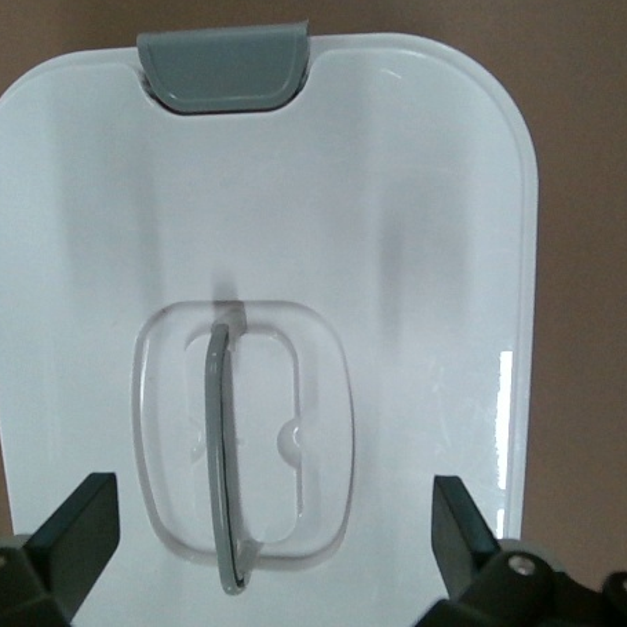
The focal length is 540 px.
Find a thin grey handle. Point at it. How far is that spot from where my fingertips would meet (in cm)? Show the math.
Where the fingertips would meet: at (275, 504), depth ≈ 16.4 cm
Thin grey handle: at (236, 551), depth ≈ 24.0 cm
Forward = object depth − fingertip depth = 24.0 − 16.4 = 7.6 cm
Right of the fingertips ≈ -2.2 cm
Down from the fingertips ≈ 5.1 cm
Distance = √(forward² + right² + down²) = √(7.6² + (-2.2)² + 5.1²) = 9.4 cm
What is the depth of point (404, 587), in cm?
23.9
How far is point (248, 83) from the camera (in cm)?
19.9
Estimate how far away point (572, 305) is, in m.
0.352
